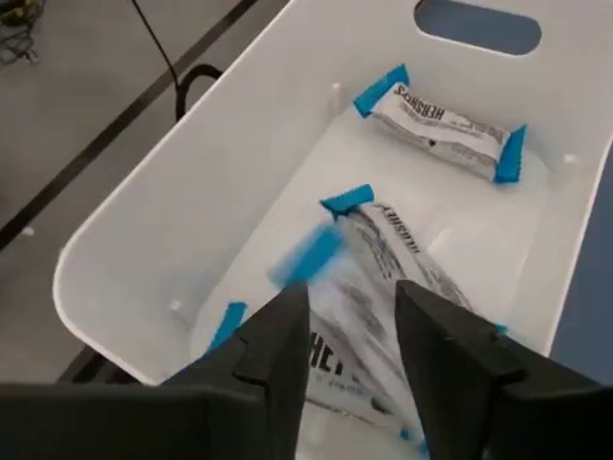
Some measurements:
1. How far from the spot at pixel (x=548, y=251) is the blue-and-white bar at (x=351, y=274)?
approx 0.078 m
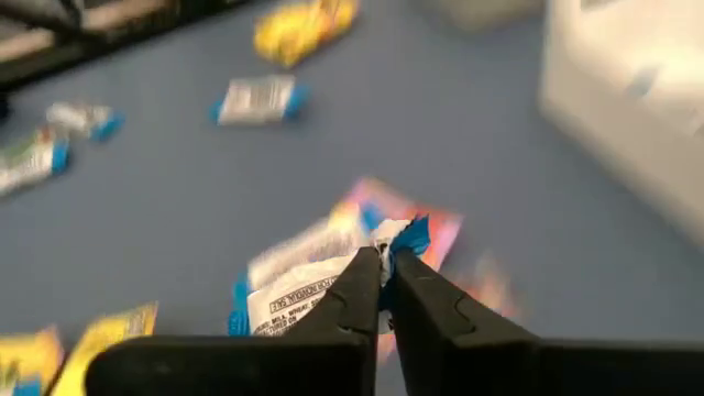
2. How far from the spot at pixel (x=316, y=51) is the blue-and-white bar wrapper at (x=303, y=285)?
approx 0.262 m
